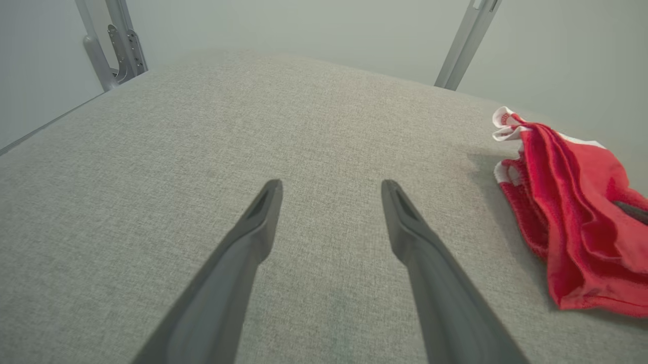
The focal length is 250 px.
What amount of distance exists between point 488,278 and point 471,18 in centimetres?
68.8

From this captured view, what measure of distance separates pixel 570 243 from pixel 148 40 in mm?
1086

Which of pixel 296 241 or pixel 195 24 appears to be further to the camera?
pixel 195 24

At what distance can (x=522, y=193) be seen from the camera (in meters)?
0.21

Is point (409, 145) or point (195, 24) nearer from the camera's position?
point (409, 145)

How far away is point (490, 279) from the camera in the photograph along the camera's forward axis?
168 millimetres

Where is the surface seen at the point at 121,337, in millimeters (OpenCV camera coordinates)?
(-111, 90, 127)

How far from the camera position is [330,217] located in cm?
18.6

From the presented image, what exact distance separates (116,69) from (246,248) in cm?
103.8

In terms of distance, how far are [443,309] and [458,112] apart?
0.33 meters

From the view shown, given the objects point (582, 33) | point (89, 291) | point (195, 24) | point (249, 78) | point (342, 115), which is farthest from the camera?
point (195, 24)

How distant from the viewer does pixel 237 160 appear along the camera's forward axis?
214 mm

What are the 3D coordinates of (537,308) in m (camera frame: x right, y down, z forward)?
(0.142, 0.091, 0.159)

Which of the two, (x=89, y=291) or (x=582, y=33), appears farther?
(x=582, y=33)

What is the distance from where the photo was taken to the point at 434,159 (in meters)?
0.25

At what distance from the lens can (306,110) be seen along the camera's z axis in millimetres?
281

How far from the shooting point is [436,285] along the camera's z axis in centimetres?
6.5

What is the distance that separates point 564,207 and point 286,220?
18.8cm

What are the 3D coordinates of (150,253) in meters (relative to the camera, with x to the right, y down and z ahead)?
(-0.111, 0.051, 0.154)

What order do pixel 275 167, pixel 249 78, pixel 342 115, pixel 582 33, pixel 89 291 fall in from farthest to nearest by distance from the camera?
pixel 582 33 > pixel 249 78 > pixel 342 115 > pixel 275 167 > pixel 89 291

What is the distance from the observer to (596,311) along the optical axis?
0.527ft

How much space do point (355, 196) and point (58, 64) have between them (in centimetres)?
85.8

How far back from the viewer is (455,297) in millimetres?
61
